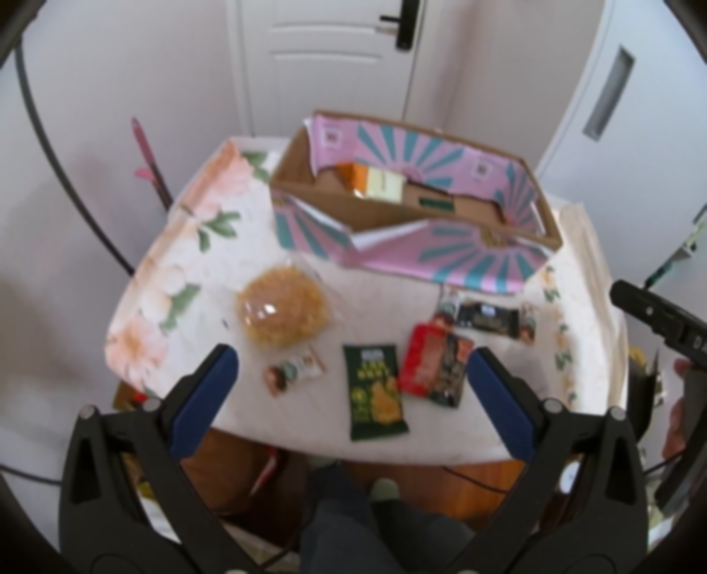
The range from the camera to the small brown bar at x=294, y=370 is 9.4 inches.
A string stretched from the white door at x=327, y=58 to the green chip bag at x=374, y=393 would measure 46.6 inches.
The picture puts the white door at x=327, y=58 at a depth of 34.4 inches.
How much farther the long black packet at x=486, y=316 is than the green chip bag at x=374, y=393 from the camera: 2.0 inches.
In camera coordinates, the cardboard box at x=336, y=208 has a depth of 9.6 inches.
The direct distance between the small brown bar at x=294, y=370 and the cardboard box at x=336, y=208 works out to 6.1 inches.
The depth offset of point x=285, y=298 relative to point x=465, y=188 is -4.7 inches.
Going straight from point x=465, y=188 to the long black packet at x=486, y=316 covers 7.9 inches.
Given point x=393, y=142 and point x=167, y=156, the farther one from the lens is point x=167, y=156.
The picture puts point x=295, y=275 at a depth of 10.9 inches.
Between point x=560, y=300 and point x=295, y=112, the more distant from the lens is point x=295, y=112.
